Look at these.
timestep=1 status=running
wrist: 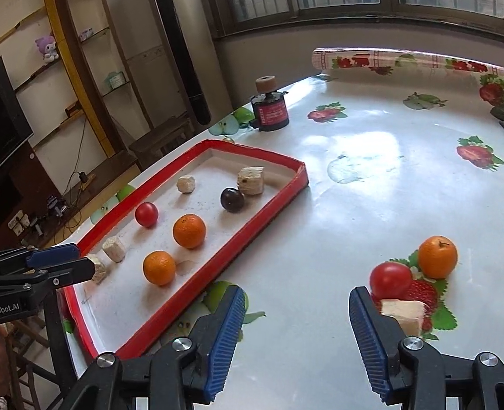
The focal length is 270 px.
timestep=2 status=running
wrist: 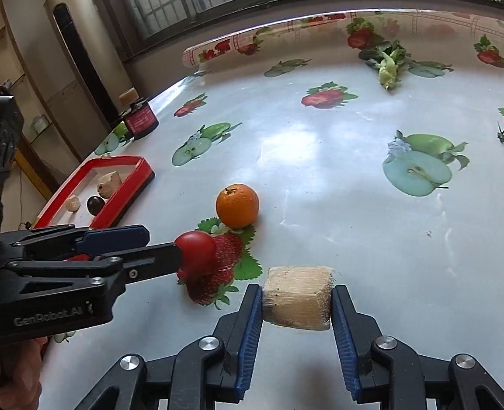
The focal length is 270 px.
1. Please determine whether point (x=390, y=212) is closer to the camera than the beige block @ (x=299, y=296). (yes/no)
no
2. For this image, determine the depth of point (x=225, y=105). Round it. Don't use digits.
forty-two centimetres
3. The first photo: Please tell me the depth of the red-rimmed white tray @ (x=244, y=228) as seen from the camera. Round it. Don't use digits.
twenty-five centimetres
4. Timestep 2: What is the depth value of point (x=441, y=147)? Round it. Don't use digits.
twenty centimetres
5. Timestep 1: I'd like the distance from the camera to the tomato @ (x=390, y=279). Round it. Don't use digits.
seventeen centimetres
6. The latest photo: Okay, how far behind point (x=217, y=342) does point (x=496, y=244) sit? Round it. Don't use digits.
five centimetres
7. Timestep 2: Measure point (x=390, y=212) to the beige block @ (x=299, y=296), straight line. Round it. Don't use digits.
eleven centimetres
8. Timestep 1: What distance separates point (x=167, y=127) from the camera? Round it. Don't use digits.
one hundred sixty-four centimetres
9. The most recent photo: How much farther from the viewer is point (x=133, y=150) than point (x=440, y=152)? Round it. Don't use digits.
twenty-four centimetres
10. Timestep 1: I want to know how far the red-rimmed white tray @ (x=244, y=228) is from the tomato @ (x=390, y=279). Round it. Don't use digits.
thirteen centimetres
